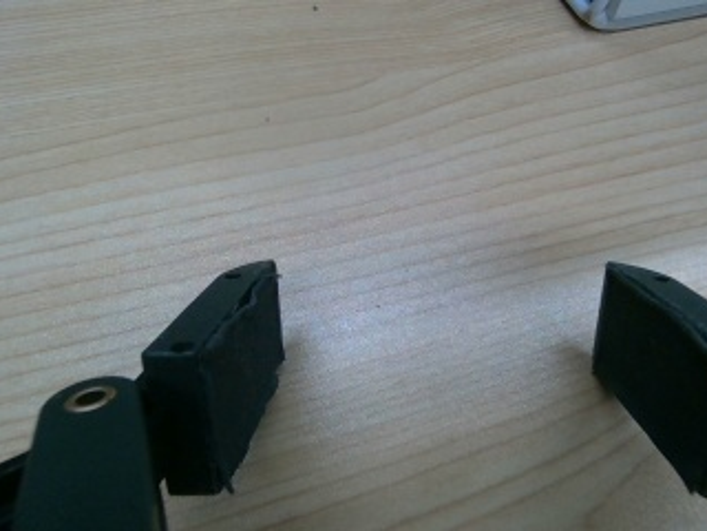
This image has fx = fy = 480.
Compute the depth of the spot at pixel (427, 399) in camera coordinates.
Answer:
Roughly 10.0 centimeters
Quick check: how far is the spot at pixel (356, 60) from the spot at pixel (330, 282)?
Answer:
Roughly 8.0 centimeters
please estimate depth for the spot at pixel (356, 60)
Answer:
Roughly 15.5 centimeters
